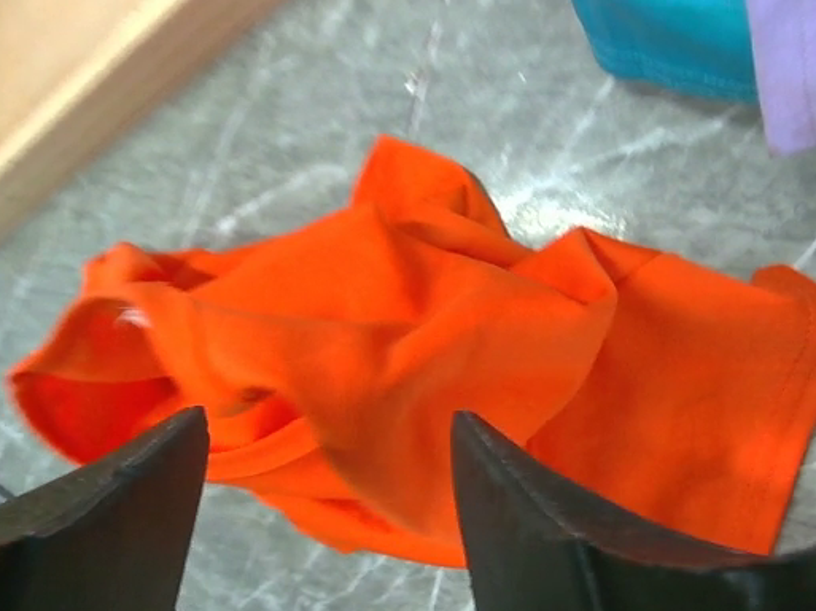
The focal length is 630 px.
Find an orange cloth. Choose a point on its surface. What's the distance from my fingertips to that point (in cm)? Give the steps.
Where the fingertips would meet: at (325, 424), depth ≈ 14.9 cm
Orange cloth: at (670, 382), depth ≈ 24.5 cm
Ahead = object depth - fingertip depth = 24.5 - 14.9 = 9.6 cm
Right of the fingertips ≈ 13.2 cm
Down from the fingertips ≈ -0.4 cm
Distance = √(ahead² + right² + down²) = √(9.6² + 13.2² + (-0.4)²) = 16.3 cm
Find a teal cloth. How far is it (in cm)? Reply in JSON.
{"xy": [670, 27], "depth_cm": 21.3}
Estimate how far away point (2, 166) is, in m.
0.429
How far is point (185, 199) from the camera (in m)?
0.412
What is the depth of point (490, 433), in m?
0.123
